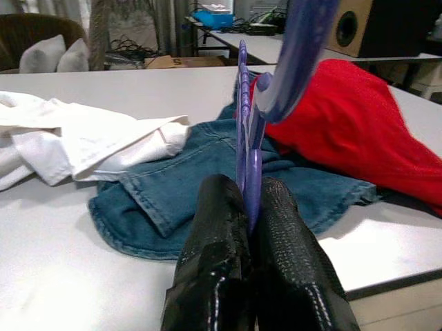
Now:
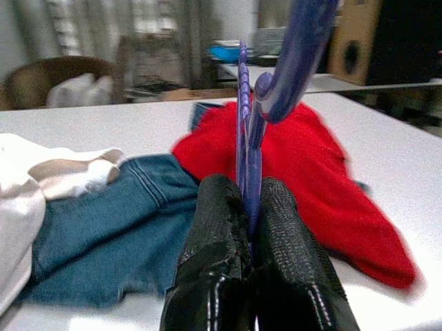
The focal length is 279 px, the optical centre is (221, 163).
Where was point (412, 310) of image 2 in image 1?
out of view
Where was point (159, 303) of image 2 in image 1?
hidden
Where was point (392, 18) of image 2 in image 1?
out of view
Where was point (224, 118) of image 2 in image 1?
hidden
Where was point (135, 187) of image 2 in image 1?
[217, 149]
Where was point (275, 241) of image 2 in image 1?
on the gripper
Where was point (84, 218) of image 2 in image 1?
[181, 180]
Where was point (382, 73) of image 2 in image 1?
[375, 46]
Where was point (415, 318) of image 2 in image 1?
out of view
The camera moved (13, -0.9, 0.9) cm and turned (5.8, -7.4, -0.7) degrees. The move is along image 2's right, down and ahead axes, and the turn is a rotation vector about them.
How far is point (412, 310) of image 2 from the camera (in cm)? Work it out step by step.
Same point in image 1: out of view, so can't triangulate
Depth ≈ 20.9 cm
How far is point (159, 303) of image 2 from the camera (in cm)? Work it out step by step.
Same point in image 1: hidden, so can't triangulate
Depth ≈ 21.7 cm
